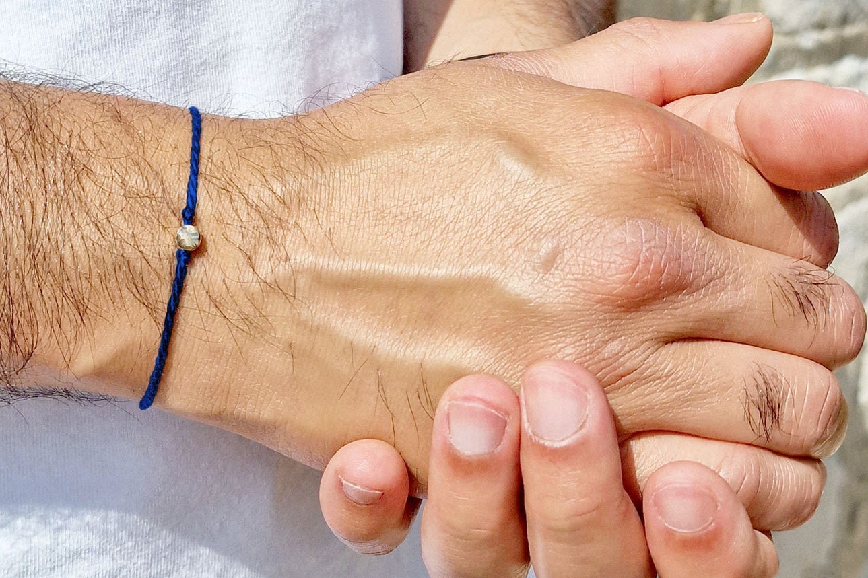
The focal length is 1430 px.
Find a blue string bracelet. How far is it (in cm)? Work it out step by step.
Pixel: (182, 260)
Opposite edges: (149, 407), (198, 111)
Apparent size = √((198 − 149)² + (407 − 111)²) = 300 px
Real size ≈ 6.2 cm
Distance from the camera = focal length × real size ÷ apparent size = 1430 × 6.2 ÷ 300 = 29.6 cm
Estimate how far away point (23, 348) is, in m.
0.286
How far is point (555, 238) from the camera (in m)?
0.301
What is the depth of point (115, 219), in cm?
29.2
